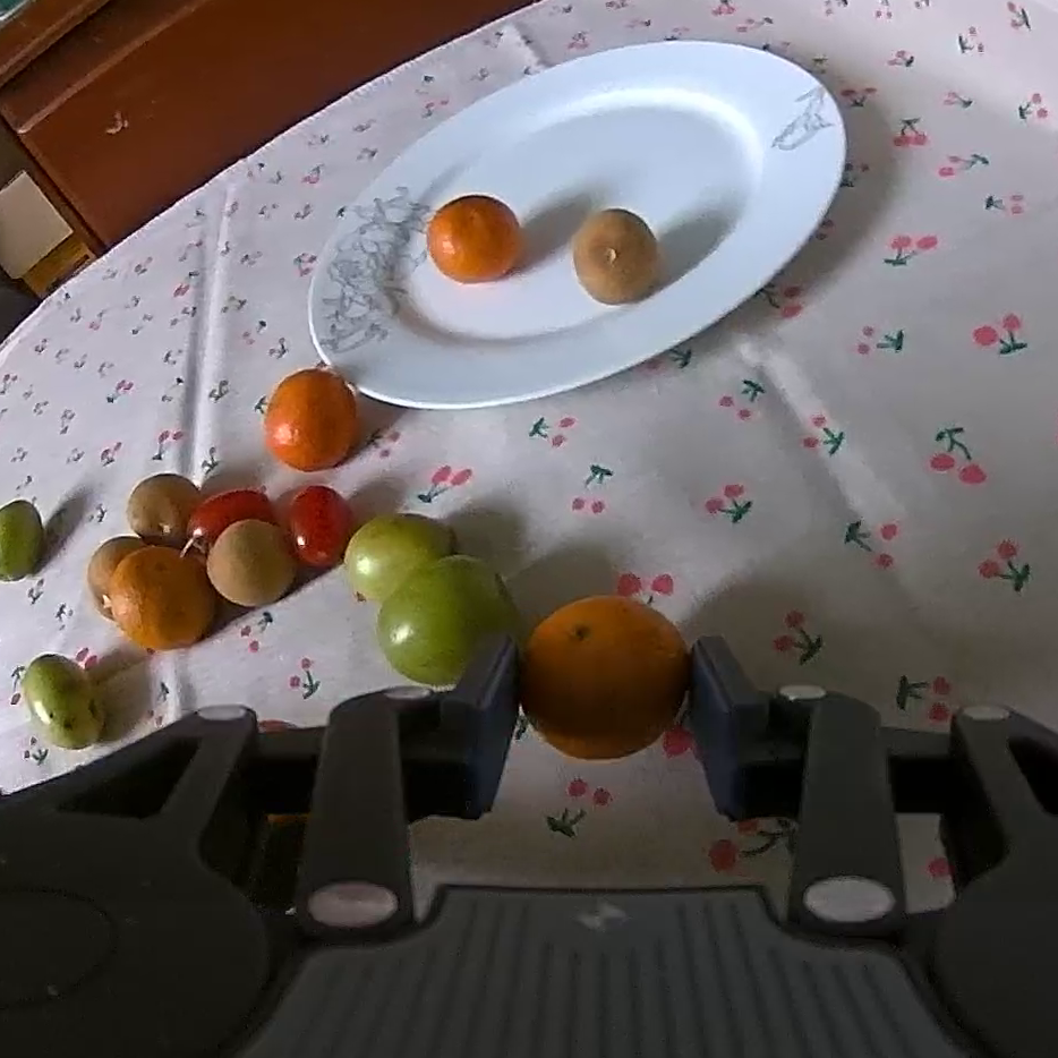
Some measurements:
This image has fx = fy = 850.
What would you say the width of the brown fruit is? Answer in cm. Approximately 2.5 centimeters.
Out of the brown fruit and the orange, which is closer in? The orange is closer.
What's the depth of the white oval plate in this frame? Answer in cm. I'd say 28.6 centimeters.
